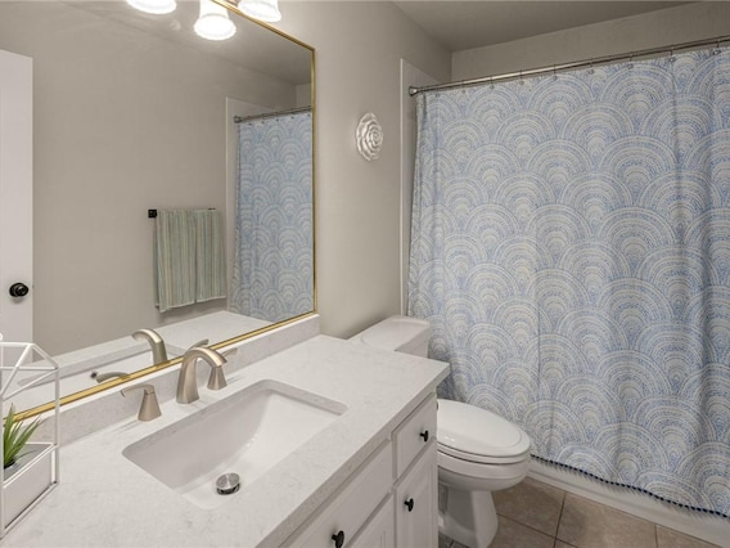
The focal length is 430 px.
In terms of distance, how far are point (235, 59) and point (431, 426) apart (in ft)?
4.21

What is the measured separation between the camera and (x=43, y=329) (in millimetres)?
898

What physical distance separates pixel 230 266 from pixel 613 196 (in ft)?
5.36

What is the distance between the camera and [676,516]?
190cm

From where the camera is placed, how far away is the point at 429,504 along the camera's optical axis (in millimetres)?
1332

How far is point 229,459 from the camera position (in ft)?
3.54

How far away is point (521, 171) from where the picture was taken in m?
2.09

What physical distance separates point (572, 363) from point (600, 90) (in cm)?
122

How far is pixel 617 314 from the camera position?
6.31ft

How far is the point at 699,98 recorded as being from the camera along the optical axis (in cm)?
171

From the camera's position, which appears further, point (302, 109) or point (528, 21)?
point (528, 21)

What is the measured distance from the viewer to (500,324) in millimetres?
2194

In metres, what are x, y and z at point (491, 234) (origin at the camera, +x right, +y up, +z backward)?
(0.64, 0.20, -2.18)

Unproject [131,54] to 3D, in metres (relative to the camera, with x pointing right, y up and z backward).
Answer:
(-0.57, 0.54, -1.03)

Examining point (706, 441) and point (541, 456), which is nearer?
point (706, 441)

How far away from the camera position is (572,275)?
79.2 inches

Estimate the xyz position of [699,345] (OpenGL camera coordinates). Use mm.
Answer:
(1342, -286, -1762)

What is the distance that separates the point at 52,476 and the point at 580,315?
6.58 feet

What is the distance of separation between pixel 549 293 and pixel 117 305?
182cm

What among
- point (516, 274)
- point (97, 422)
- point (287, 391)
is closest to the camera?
point (97, 422)

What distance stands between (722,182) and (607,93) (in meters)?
0.57

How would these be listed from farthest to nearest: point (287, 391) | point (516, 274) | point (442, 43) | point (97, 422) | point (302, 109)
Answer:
point (442, 43) > point (516, 274) > point (302, 109) > point (287, 391) > point (97, 422)
